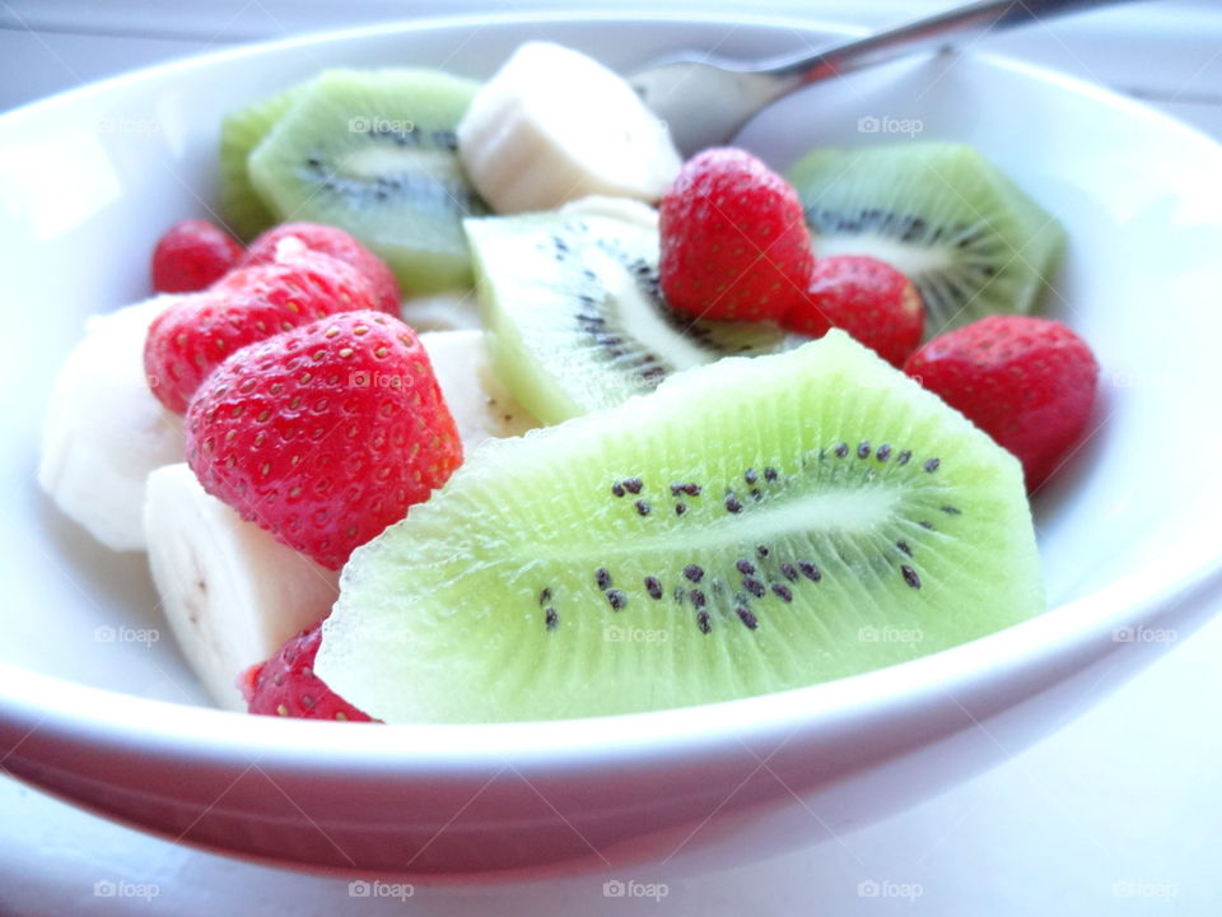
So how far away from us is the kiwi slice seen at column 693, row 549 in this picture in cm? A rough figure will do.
14 cm

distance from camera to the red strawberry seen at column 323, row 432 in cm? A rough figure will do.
14 cm

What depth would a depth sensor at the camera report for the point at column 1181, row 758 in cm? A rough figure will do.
16 cm

